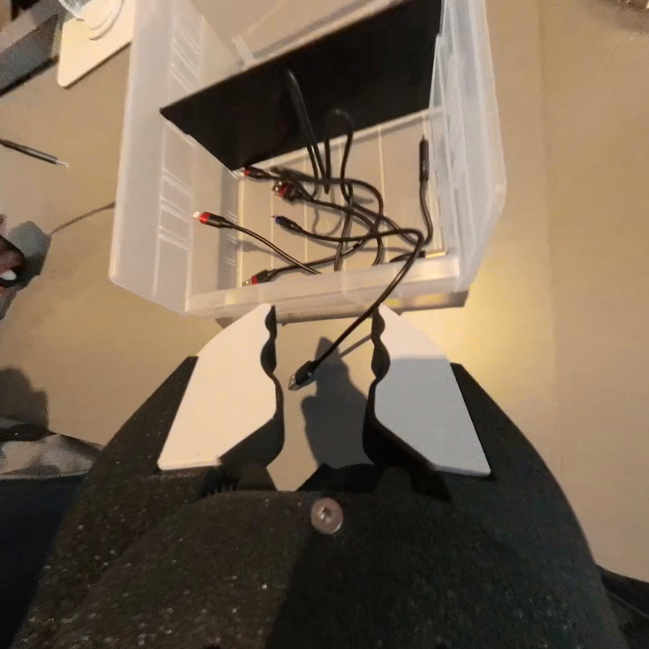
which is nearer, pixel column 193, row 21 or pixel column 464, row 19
pixel column 464, row 19
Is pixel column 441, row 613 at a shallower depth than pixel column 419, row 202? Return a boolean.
true
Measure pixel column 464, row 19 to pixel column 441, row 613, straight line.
~19.3cm
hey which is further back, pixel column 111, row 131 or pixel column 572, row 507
pixel column 111, row 131
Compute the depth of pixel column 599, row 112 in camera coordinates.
~17.6cm
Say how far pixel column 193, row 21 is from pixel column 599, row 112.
~32.9cm
